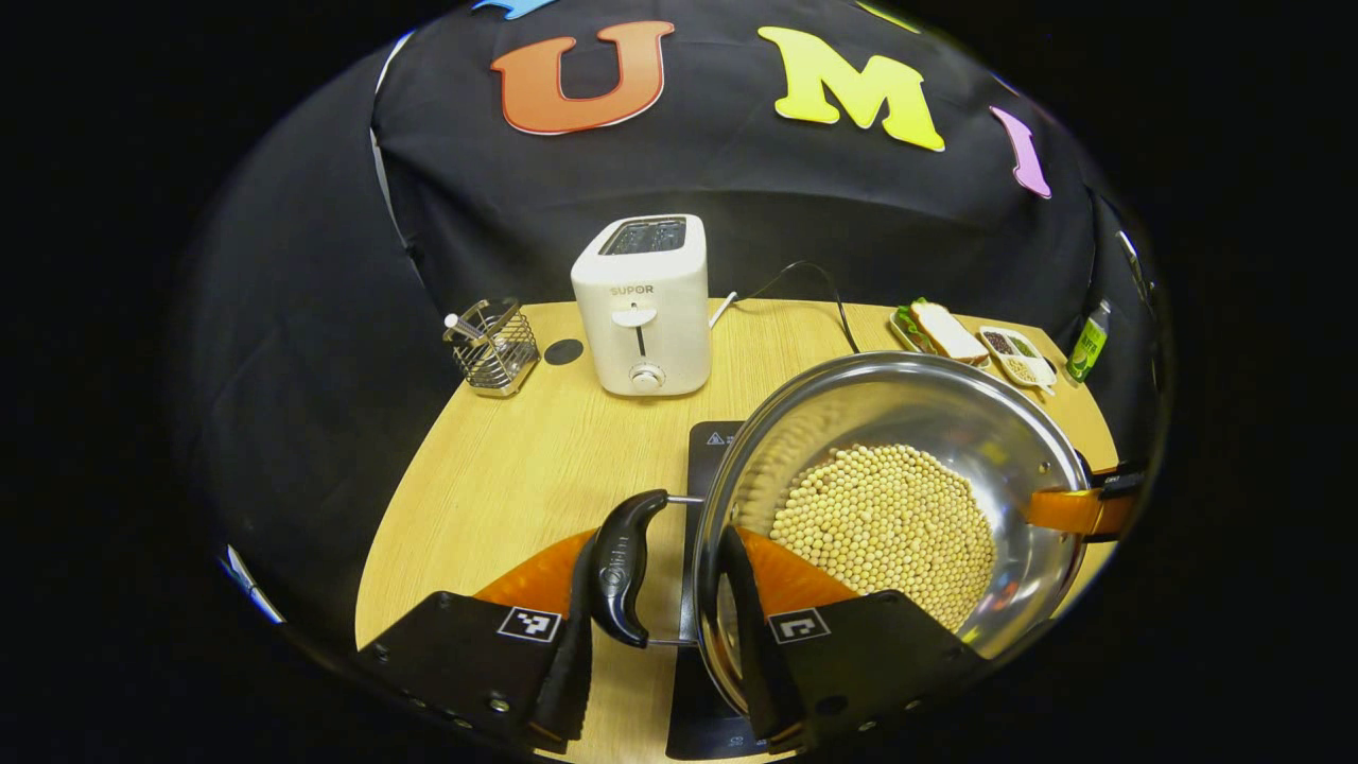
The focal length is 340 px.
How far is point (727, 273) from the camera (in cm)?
53.5
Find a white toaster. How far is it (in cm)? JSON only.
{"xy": [639, 274], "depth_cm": 24.1}
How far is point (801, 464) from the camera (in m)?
0.194
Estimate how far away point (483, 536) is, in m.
0.225
